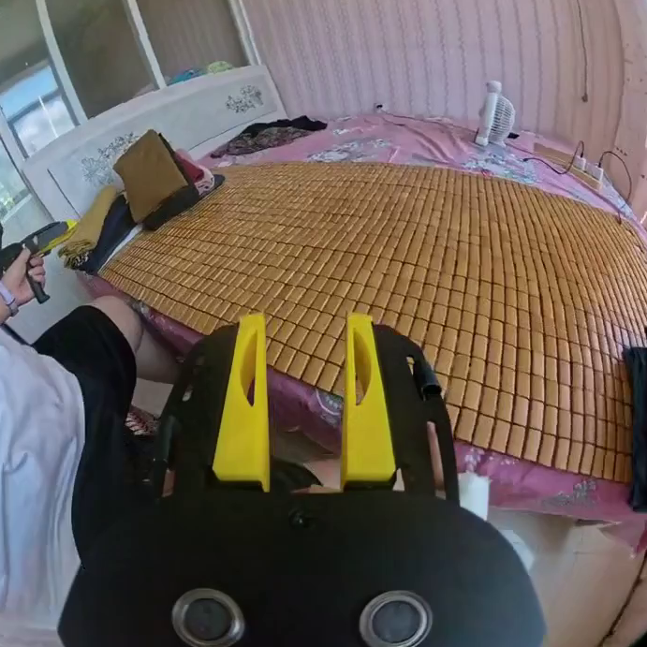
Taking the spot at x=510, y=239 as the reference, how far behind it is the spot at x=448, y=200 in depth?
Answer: 12.2 centimetres.
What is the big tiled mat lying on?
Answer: The bed
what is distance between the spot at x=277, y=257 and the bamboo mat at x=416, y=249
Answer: 27.6 centimetres.
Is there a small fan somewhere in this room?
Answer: Yes, there is a small fan near the far wall.
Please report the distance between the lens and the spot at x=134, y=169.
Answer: 67.0 centimetres.
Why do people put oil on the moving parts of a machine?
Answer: Oil reduces friction, so the parts move smoothly and wear out more slowly.
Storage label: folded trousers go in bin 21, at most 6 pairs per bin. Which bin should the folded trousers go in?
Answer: The folded trousers should go in bin 21.
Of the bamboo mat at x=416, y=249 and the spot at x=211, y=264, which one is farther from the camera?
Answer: The spot at x=211, y=264.
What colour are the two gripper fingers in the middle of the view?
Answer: Bright yellow
